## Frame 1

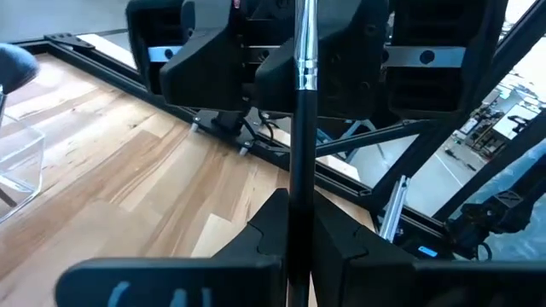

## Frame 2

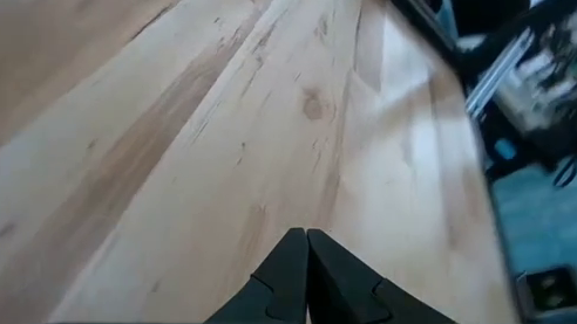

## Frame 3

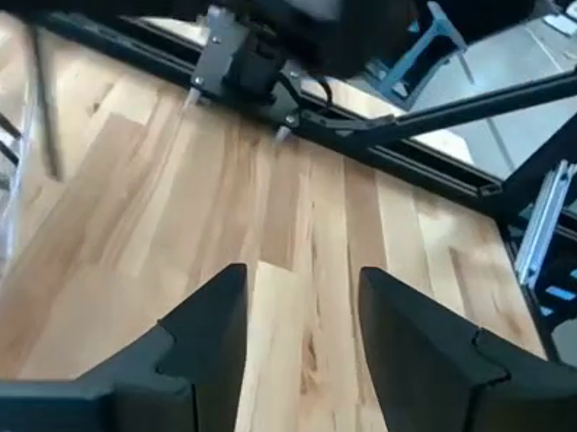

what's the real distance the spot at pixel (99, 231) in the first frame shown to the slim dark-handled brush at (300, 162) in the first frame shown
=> 30.0 centimetres.
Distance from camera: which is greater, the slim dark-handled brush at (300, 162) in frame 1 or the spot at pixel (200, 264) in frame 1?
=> The slim dark-handled brush at (300, 162) in frame 1.
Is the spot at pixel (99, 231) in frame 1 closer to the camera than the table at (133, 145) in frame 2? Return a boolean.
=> False
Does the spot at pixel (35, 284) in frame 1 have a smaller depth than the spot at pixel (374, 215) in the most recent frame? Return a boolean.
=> True
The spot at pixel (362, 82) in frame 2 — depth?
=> 35.8 centimetres.
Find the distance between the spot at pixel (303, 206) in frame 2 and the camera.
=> 21.0 centimetres.
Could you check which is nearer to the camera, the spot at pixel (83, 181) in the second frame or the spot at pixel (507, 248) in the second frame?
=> The spot at pixel (83, 181) in the second frame.
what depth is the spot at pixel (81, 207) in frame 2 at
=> 13.0 centimetres.
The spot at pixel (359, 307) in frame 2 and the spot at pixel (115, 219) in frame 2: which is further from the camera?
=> The spot at pixel (115, 219) in frame 2.
